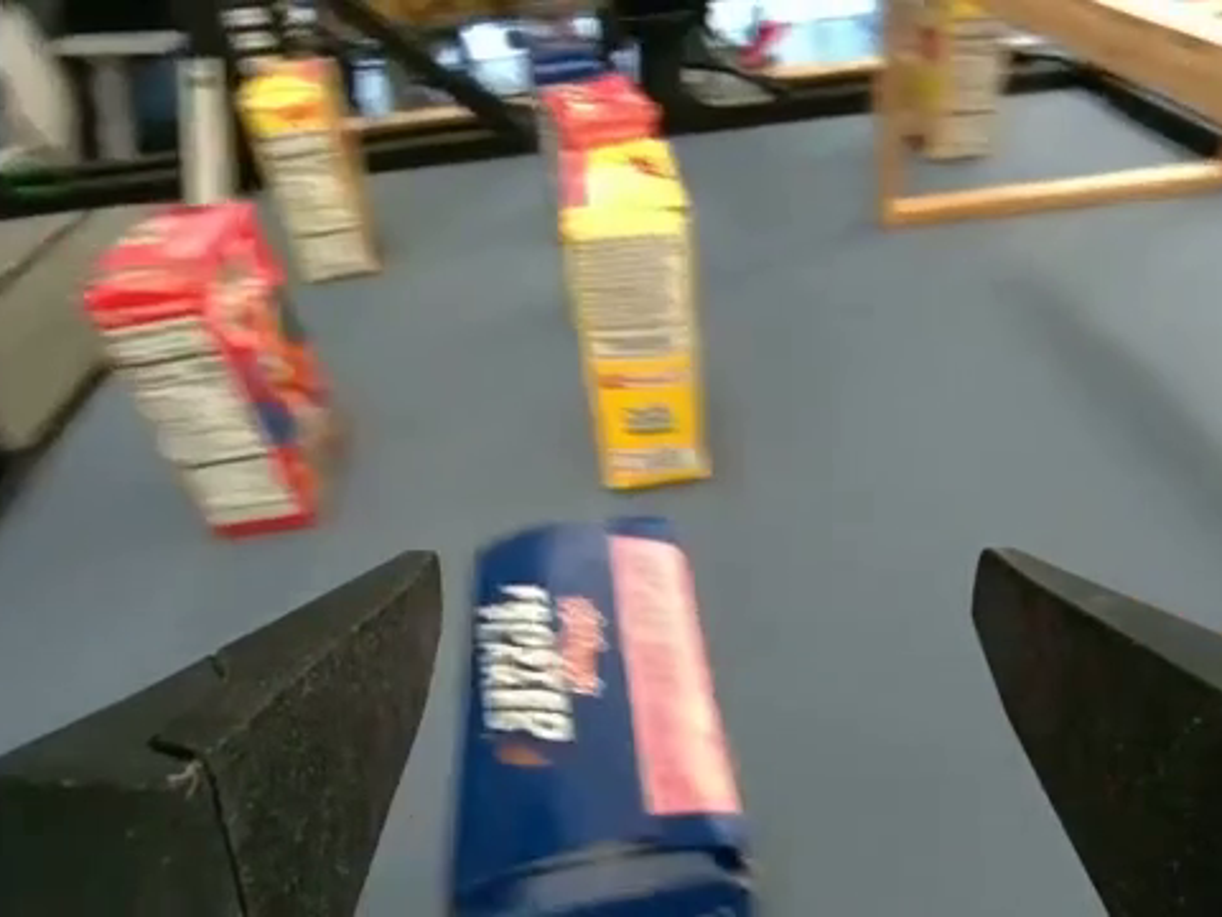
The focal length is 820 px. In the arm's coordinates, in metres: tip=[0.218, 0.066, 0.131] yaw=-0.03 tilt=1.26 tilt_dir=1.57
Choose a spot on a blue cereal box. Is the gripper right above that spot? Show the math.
Blue cereal box: at (599, 824)
Spot straight below the gripper: (736, 697)
Gap right in the picture ≈ -0.019 m
Gap up in the picture ≈ -0.021 m
Picture right, in the arm's axes = (cos(yaw), sin(yaw)) = (cos(-0.03), sin(-0.03)) = (1.000, -0.030)
Picture up, in the arm's axes = (-sin(yaw), cos(yaw)) = (0.030, 1.000)
Move = gap right · picture right + gap up · picture up = -0.019 · (1.000, -0.030) + (-0.021) · (0.030, 1.000) = (-0.020, -0.020) m
New position = tip + move = (0.218, 0.066) + (-0.020, -0.020) = (0.198, 0.046) m
Length of the move = √((-0.020)² + (-0.020)²) = 0.028 m
Lined up (within 0.02 m)? 0.028 ≥ 0.02, so no
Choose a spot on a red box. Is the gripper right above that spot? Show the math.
Red box: at (210, 352)
Spot straight below the gripper: (736, 697)
Gap right in the picture ≈ -0.185 m
Gap up in the picture ≈ 0.190 m
Picture right, in the arm's axes = (cos(yaw), sin(yaw)) = (cos(-0.03), sin(-0.03)) = (1.000, -0.030)
Picture up, in the arm's axes = (-sin(yaw), cos(yaw)) = (0.030, 1.000)
Move = gap right · picture right + gap up · picture up = -0.185 · (1.000, -0.030) + 0.190 · (0.030, 1.000) = (-0.179, 0.196) m
New position = tip + move = (0.218, 0.066) + (-0.179, 0.196) = (0.039, 0.262) m
Length of the move = √((-0.179)² + 0.196²) = 0.265 m
Lined up (within 0.02 m)? 0.265 ≥ 0.02, so no
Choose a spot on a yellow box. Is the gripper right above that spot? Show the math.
Yellow box: at (622, 215)
Spot straight below the gripper: (736, 697)
Gap right in the picture ≈ -0.023 m
Gap up in the picture ≈ 0.198 m
Picture right, in the arm's axes = (cos(yaw), sin(yaw)) = (cos(-0.03), sin(-0.03)) = (1.000, -0.030)
Picture up, in the arm's axes = (-sin(yaw), cos(yaw)) = (0.030, 1.000)
Move = gap right · picture right + gap up · picture up = -0.023 · (1.000, -0.030) + 0.198 · (0.030, 1.000) = (-0.017, 0.199) m
New position = tip + move = (0.218, 0.066) + (-0.017, 0.199) = (0.201, 0.265) m
Length of the move = √((-0.017)² + 0.199²) = 0.200 m
Lined up (within 0.02 m)? 0.200 ≥ 0.02, so no
